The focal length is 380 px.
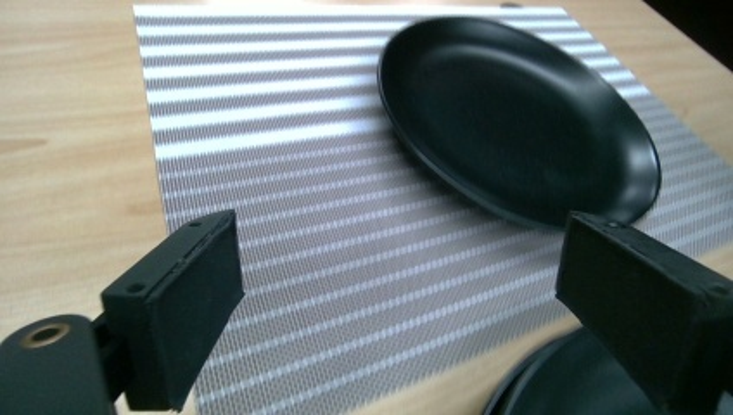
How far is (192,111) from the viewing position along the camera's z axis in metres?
0.228

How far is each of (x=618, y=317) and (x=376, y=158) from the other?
18.0cm

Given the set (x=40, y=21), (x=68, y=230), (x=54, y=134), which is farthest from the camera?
(x=40, y=21)

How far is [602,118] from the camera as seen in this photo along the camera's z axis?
0.300 metres

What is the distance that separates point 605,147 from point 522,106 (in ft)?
0.228

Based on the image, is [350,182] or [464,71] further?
[464,71]

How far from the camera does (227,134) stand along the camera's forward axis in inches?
8.87

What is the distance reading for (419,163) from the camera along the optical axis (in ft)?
0.816

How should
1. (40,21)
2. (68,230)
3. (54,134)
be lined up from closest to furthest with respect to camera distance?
(68,230) → (54,134) → (40,21)

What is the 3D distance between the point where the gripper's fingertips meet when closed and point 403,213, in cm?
11.1

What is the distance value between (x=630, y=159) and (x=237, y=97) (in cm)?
28.2

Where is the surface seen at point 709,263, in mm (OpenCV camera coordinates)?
(243, 40, 264)

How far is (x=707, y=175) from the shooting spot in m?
0.323

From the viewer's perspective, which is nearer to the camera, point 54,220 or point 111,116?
point 54,220

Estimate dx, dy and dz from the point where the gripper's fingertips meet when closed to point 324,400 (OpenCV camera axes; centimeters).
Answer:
(-2.8, 7.5, 4.7)

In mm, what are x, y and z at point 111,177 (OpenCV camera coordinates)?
(-132, -16, 193)

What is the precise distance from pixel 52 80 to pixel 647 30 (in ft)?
1.994

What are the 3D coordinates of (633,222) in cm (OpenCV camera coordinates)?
(16.4, 0.9, 22.9)

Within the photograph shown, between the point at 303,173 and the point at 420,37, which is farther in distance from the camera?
the point at 420,37

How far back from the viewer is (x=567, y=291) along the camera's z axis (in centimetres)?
9.5

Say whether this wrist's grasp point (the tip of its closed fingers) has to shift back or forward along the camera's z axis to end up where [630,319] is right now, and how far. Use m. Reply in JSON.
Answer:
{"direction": "back", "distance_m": 0.038}

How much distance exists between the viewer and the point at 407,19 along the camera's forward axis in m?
0.346

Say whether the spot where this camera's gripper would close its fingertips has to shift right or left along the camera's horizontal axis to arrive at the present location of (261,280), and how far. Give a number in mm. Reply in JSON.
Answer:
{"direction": "left", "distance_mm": 60}

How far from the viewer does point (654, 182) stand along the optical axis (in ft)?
0.832

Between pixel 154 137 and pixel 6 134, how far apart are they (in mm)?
69

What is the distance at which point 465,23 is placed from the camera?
0.315m

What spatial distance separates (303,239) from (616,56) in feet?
1.358
